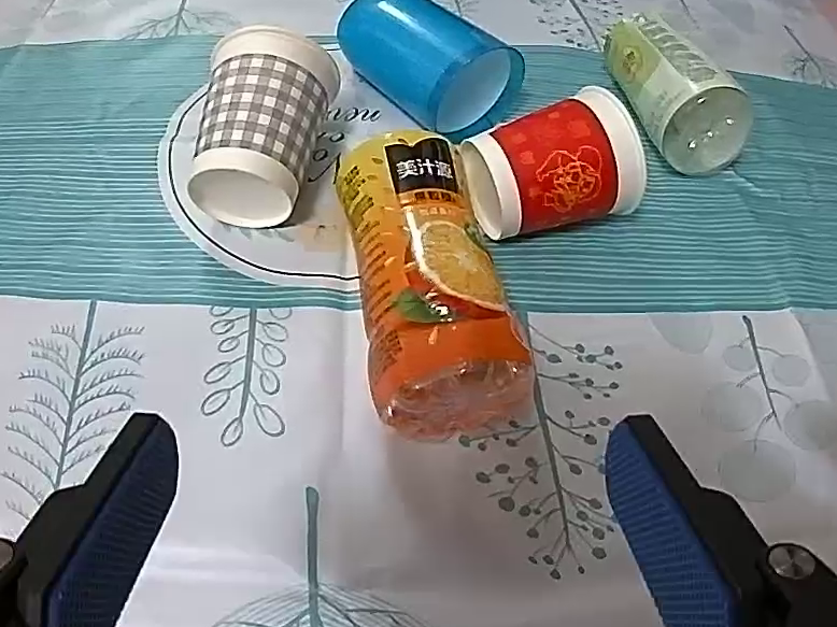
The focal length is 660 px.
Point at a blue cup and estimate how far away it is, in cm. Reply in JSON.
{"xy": [420, 54], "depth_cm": 35.3}
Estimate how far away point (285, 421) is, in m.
0.27
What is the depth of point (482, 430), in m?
0.27
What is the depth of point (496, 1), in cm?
49.1
